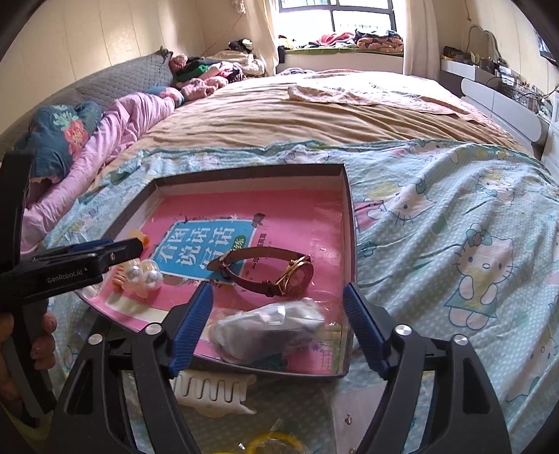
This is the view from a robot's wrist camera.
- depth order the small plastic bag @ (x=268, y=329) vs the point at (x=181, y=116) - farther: the point at (x=181, y=116)
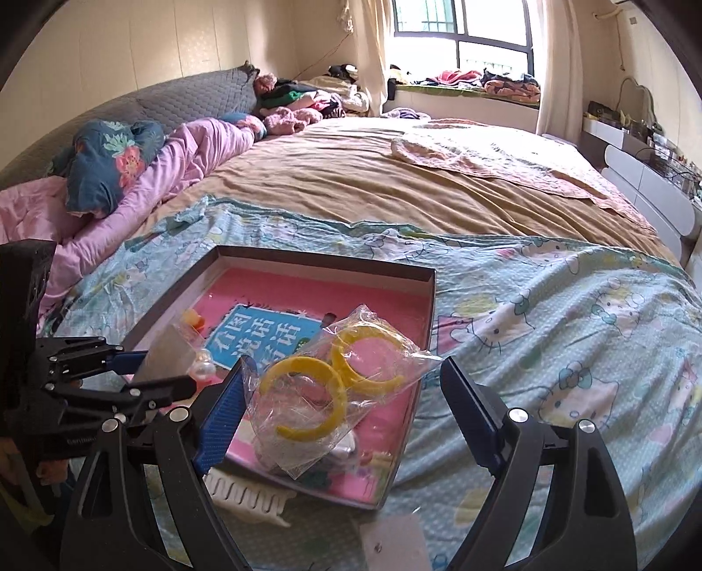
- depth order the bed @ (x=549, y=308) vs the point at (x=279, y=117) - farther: the point at (x=279, y=117)
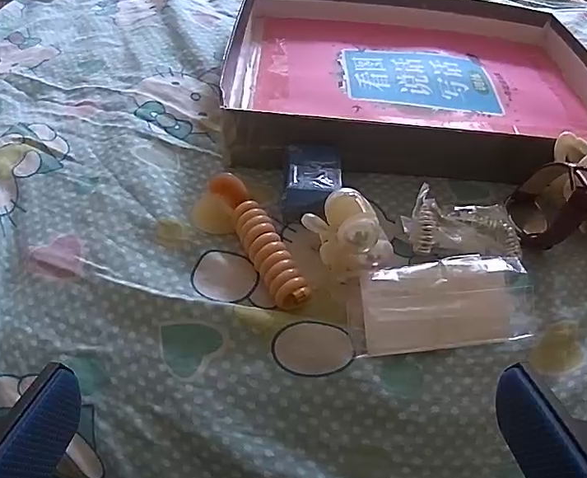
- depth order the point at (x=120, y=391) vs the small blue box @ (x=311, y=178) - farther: the small blue box @ (x=311, y=178)
